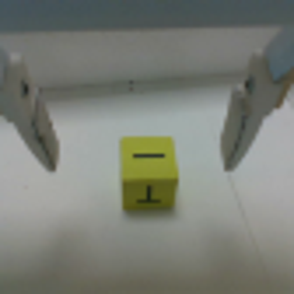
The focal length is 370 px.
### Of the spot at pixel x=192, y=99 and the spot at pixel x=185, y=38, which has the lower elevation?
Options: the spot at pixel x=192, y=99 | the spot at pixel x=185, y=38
the spot at pixel x=192, y=99

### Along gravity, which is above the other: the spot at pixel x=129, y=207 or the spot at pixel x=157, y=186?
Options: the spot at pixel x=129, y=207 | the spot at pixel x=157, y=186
the spot at pixel x=157, y=186

